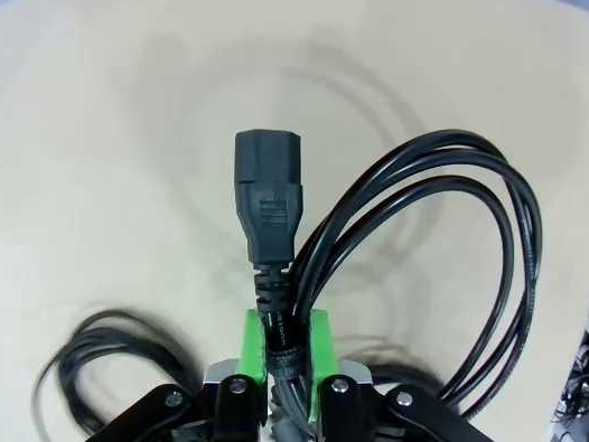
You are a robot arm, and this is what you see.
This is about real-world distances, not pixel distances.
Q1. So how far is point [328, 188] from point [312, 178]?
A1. About 12 mm

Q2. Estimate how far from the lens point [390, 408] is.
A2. About 93 mm

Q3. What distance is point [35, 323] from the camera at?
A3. About 273 mm

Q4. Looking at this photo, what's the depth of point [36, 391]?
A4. About 291 mm

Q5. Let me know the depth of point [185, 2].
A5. About 219 mm

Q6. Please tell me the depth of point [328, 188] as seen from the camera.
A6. About 250 mm

